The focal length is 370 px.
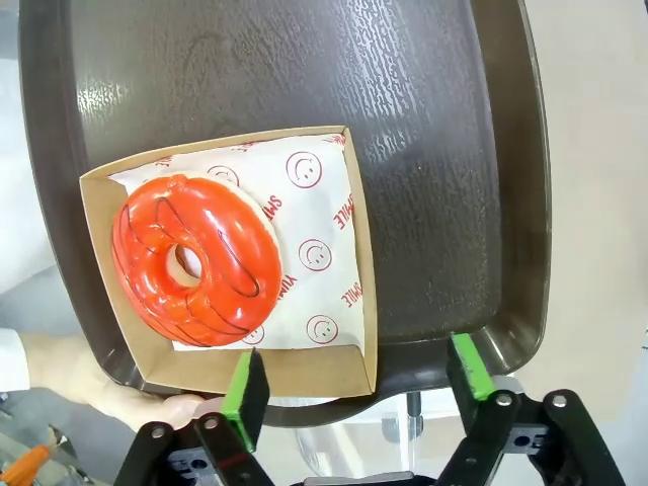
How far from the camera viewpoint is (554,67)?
32.1cm

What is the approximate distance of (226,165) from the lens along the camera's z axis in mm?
160

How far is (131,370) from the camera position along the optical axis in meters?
0.234

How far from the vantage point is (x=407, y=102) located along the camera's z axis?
0.170 m

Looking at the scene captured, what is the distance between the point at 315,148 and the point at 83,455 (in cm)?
367.2

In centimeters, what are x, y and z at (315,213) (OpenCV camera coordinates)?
(-0.4, -1.6, 16.9)

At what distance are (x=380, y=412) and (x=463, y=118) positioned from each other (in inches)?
16.58

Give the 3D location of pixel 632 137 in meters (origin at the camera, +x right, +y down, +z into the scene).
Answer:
(0.387, -0.139, 0.325)

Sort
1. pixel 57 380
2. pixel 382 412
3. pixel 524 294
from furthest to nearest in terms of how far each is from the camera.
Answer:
pixel 382 412 → pixel 57 380 → pixel 524 294

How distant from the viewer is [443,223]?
7.38 inches

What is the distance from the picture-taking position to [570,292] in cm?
40.3

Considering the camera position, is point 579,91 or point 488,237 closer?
point 488,237

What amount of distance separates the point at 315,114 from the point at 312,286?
8.6 cm

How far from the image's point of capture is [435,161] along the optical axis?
17.8 cm

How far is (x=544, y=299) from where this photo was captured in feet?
0.508

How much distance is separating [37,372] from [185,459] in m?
0.392

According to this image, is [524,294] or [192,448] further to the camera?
[524,294]

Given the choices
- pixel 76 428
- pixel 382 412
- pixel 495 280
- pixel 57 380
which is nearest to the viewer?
pixel 495 280

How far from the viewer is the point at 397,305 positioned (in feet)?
0.679

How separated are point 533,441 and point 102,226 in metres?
0.219

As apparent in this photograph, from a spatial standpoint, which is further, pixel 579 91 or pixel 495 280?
pixel 579 91

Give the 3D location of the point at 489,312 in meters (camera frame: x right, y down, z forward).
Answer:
(0.099, 0.038, 0.201)

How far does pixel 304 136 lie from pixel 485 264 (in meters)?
0.121
